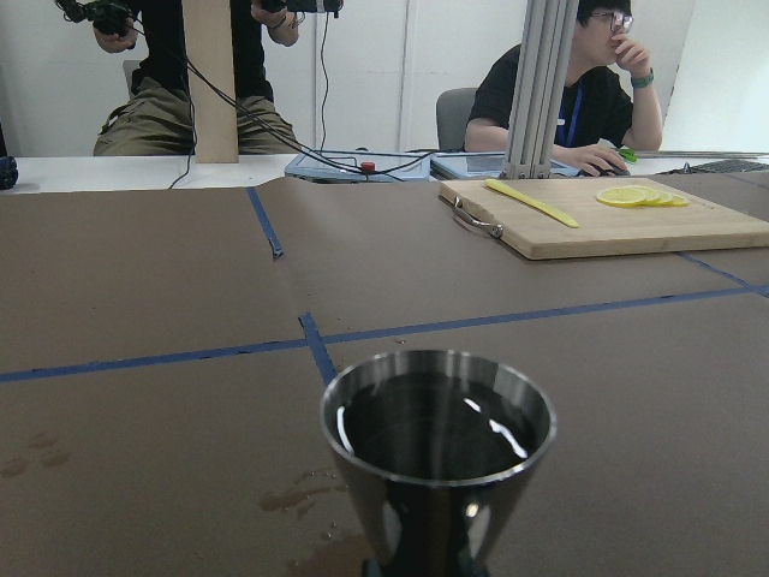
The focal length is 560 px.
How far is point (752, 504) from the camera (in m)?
0.263
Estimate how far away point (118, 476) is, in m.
0.259
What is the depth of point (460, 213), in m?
0.631
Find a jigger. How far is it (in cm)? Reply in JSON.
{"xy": [439, 435], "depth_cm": 18.6}
